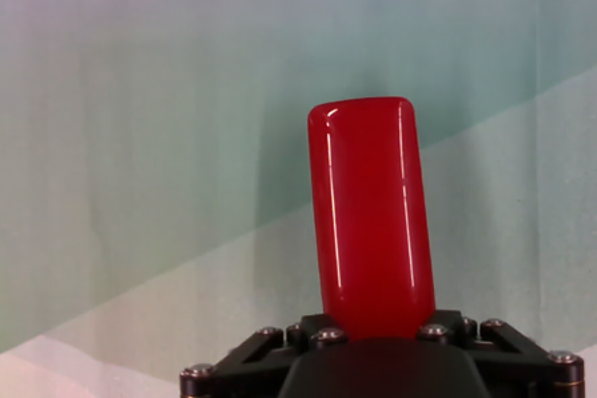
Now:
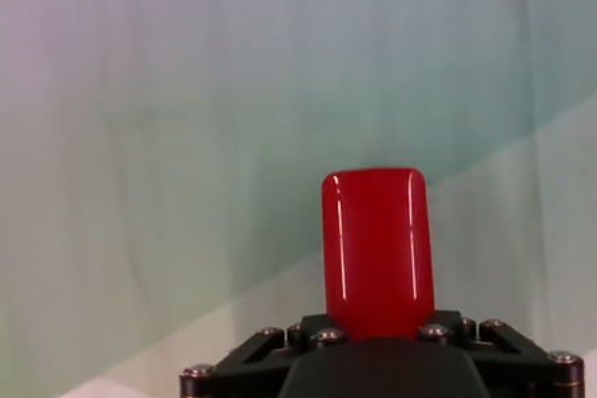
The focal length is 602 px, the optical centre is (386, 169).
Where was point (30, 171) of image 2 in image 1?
out of view
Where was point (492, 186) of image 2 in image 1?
[485, 155]
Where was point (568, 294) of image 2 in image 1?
[562, 282]
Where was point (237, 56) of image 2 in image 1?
out of view
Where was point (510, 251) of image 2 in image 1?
[501, 229]
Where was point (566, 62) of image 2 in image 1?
[574, 25]
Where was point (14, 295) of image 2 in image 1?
out of view
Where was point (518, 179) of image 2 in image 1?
[515, 150]
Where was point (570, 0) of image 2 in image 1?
out of view
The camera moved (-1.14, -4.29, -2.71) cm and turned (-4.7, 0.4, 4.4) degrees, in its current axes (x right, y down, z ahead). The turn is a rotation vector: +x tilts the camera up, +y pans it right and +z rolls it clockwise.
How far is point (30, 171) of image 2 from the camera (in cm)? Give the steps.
In image 1: out of view, so can't triangulate
Estimated depth ≈ 31.5 cm
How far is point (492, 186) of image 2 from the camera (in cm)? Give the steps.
In image 1: (485, 155)
Lens distortion: small
Corrected for the turn = (485, 155) rotated by (4.7, -0.4, -4.4) degrees = (478, 98)
Parallax in y = 98 - 186 = -88 px
Pixels from centre = 98 - 169 = -71 px
Depth = (focal length · move down - pixels from centre · move ahead) / parallax = (602 · (-4.29) - (-71) · (-2.71)) / (-88) = (-2582.58 - 192.41) / (-88) = -2774.99 / (-88) = 31.5 cm
